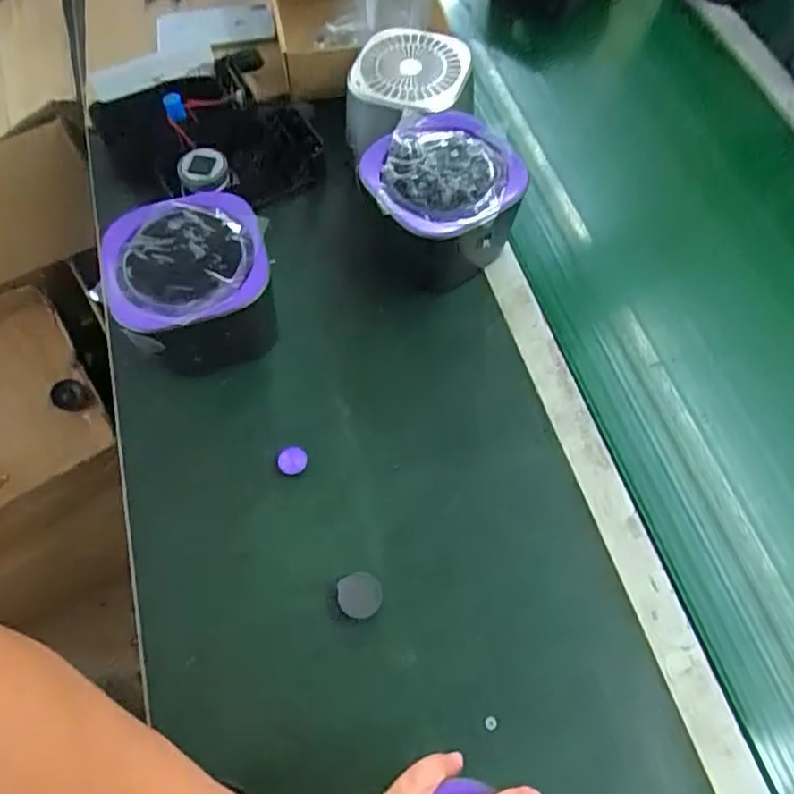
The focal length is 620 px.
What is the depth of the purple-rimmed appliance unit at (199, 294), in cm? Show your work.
Endpoints: (197, 192), (197, 375)
Actual span ≈ 17.4 cm
Apparent span = 375 - 192 = 183 px
Depth = focal length * actual span / apparent span = 620 * 17.4 / 183 = 59.0 cm
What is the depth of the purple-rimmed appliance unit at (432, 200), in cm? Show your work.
Endpoints: (443, 111), (443, 291)
Actual span ≈ 18.7 cm
Apparent span = 291 - 111 = 180 px
Depth = focal length * actual span / apparent span = 620 * 18.7 / 180 = 64.4 cm
